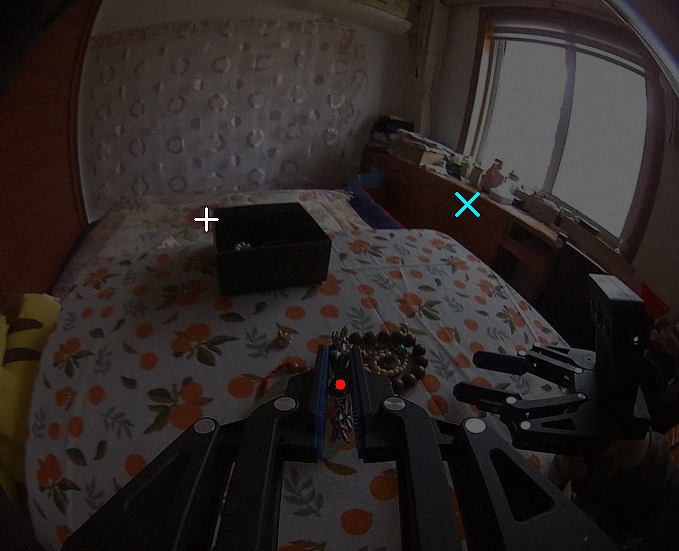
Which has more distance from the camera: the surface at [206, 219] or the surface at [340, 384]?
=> surface at [206, 219]
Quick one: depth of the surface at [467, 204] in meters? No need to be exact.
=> 1.33
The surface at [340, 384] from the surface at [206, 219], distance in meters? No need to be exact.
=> 1.11
